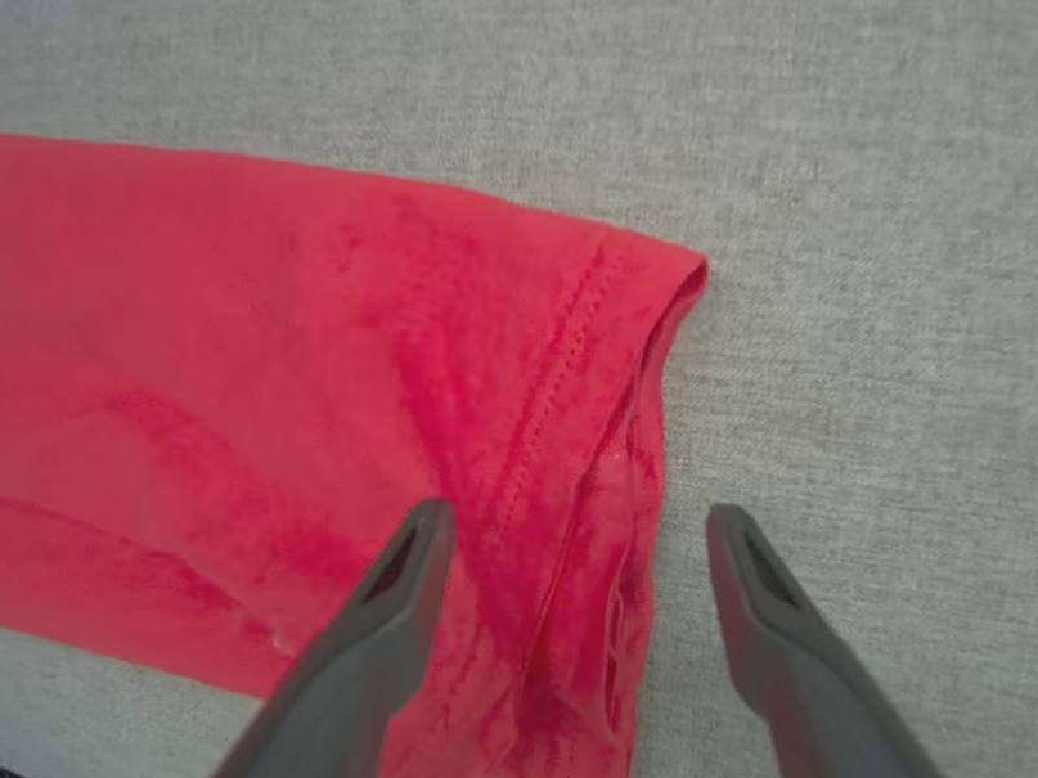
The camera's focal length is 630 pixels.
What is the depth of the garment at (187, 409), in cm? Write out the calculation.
True span ≈ 13.3 cm
Edge pixels: (149, 664), (226, 154)
Span in pixels = sqrt((226 - 149)^2 + (664 - 154)^2) = 516 px
Depth = focal length * true span / span in pixels = 630 * 13.3 / 516 = 16.2 cm
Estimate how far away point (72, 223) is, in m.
0.155
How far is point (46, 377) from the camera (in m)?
0.165
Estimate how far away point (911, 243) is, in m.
0.121
